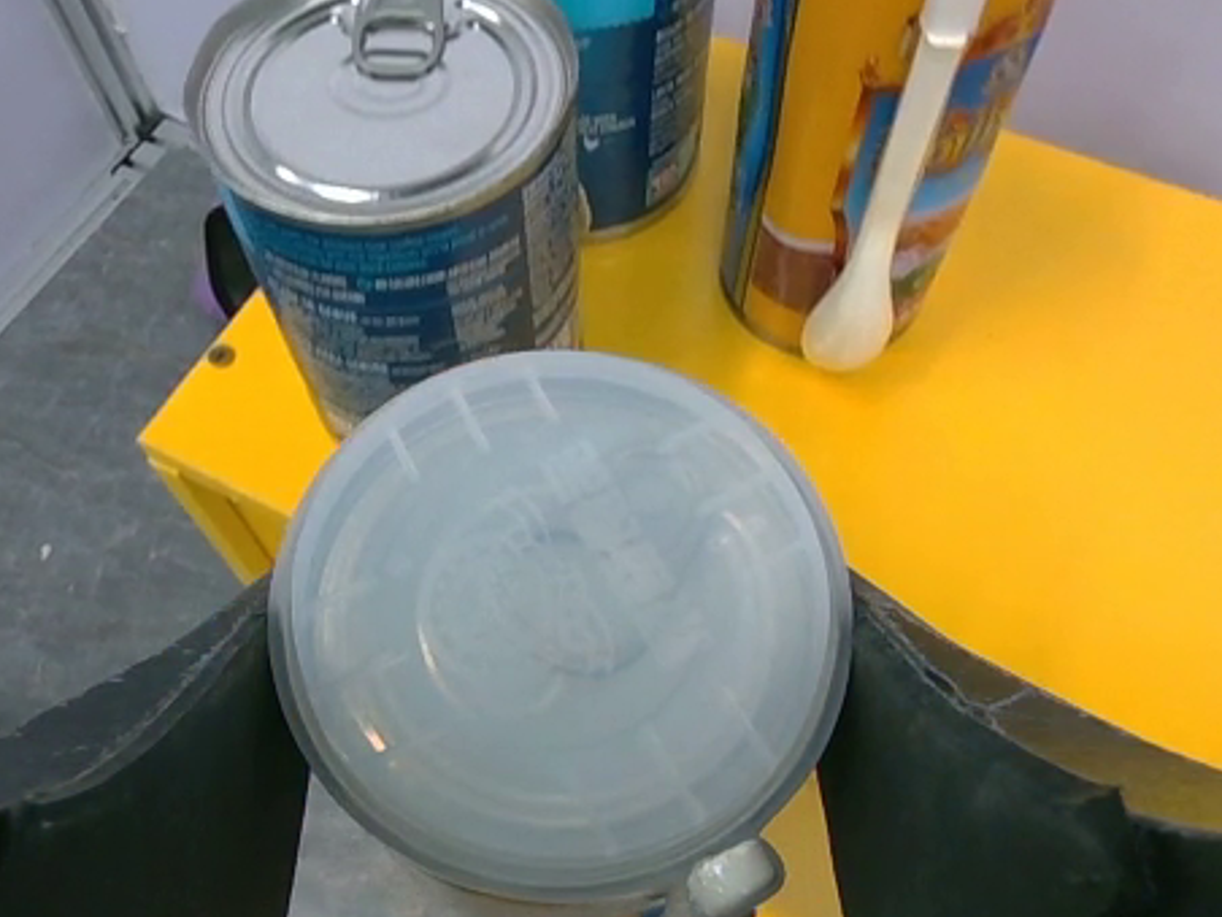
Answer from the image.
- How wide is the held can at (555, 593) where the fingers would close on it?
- It measures about 6.3 centimeters.
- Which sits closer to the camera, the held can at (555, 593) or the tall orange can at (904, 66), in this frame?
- Looks like the held can.
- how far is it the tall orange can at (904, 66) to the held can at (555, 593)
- About 16.6 centimeters apart.
